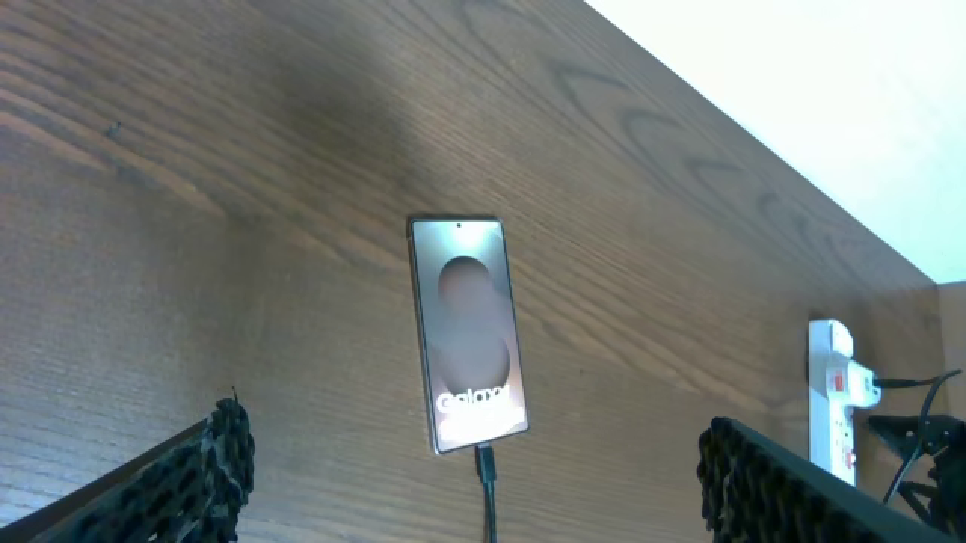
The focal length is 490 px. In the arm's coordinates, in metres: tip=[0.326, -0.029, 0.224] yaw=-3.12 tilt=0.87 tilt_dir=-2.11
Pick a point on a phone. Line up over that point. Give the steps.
Phone: pixel (458, 246)
Where the gripper would land: (272, 410)
Offset right in the picture ≈ 0.113 m
Offset up in the picture ≈ 0.116 m
Picture right, in the arm's axes = (cos(yaw), sin(yaw)) = (cos(-3.12), sin(-3.12)) = (-1.000, -0.022)
Picture up, in the arm's axes = (-sin(yaw), cos(yaw)) = (0.022, -1.000)
Move = offset right * picture right + offset up * picture up = 0.113 * (-1.000, -0.022) + 0.116 * (0.022, -1.000) = (-0.110, -0.118) m
New position = tip + move = (0.326, -0.029) + (-0.110, -0.118) = (0.216, -0.147) m
Distance to move = sqrt((-0.110)^2 + (-0.118)^2) = 0.161 m
Lined up before the move (within 0.02 m)? 0.161 >= 0.02, so no
